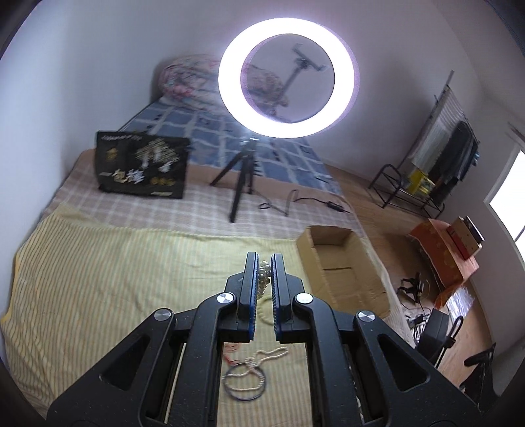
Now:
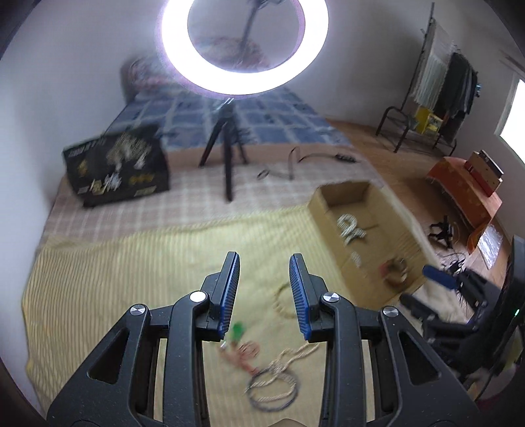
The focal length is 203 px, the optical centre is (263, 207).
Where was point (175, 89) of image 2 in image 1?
[197, 103]
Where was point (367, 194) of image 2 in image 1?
[347, 240]
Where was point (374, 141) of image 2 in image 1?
[365, 194]
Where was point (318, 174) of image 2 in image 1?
[309, 215]
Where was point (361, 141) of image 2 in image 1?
[352, 192]
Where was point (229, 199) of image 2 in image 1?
[232, 220]
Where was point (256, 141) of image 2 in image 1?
[261, 174]
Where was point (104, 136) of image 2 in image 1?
[140, 134]
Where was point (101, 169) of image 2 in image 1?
[128, 162]
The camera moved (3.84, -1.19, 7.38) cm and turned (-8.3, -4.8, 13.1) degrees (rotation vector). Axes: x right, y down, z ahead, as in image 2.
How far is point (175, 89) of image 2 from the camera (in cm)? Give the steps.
In image 1: (197, 103)
Lens distortion: too large to triangulate
Depth by eye ~ 84.9 cm
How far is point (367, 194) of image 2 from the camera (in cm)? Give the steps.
In image 1: (347, 240)
Lens distortion: too large to triangulate
Depth by eye ~ 44.0 cm
